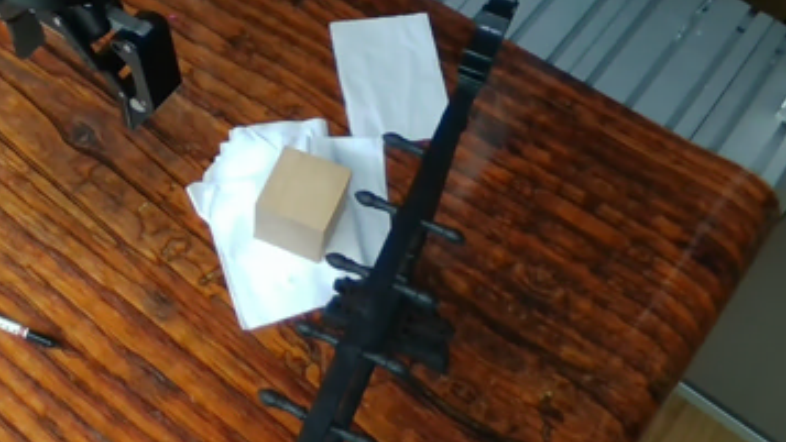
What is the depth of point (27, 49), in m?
0.655
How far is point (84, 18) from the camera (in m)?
0.552
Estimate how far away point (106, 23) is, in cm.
55.4
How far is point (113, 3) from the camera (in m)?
0.555
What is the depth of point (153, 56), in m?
0.559
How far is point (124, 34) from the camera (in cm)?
54.1
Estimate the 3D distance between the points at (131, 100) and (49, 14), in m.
0.073
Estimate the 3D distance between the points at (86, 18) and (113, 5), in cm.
1.6
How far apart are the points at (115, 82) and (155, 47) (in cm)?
4.4
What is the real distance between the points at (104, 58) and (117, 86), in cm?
1.9
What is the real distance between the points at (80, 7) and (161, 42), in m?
0.047
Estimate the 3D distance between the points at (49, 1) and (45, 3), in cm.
0.3
